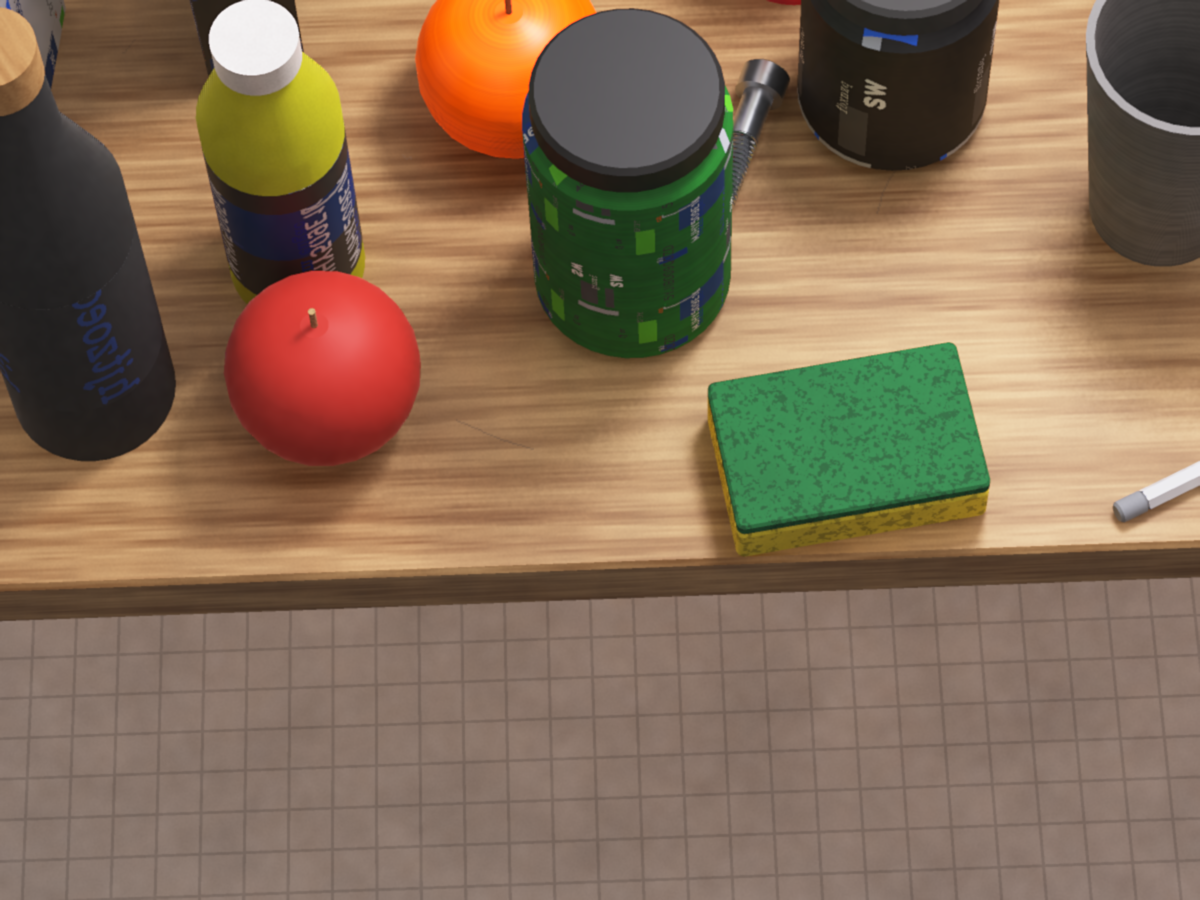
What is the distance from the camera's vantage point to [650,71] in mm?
1284

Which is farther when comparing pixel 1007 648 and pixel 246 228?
pixel 1007 648

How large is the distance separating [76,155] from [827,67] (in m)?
0.29

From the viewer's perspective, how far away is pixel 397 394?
4.368 ft

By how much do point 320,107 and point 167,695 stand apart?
30.50 inches

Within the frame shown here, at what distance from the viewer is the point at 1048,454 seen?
1.36m

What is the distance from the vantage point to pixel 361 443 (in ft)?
4.38

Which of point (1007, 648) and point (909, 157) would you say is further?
point (1007, 648)

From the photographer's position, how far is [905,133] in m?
1.39

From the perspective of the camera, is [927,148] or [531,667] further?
[531,667]

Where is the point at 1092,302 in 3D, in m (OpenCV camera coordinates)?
(0.181, -0.054, 1.392)

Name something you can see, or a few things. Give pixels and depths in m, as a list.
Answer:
- bolt (753, 111): 1.414 m
- bottle (276, 153): 1.294 m

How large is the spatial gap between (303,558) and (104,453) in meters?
0.08

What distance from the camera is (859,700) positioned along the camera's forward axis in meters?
2.01

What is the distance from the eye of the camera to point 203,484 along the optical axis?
1.37 metres

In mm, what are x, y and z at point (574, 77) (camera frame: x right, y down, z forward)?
(-9, -127, 1284)

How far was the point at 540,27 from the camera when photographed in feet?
4.51

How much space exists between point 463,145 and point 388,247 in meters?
0.05
